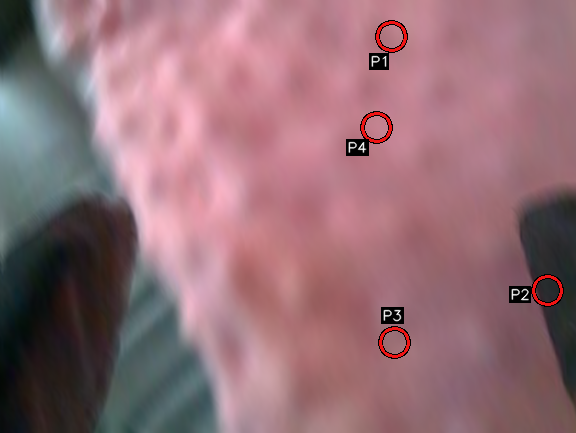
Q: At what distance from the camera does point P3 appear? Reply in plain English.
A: From where the picture was taken, point P3 is about 10.1 centimeters away.
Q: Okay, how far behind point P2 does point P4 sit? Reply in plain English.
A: With point P2 set to zero depth, point P4 sits at 3.4 centimeters.
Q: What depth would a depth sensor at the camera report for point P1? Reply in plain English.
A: The photo places point P1 at a depth of 14.0 centimeters.
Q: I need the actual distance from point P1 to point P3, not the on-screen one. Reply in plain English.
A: In the real scene, point P1 and point P3 are separated by 7.7 centimeters, point to point.
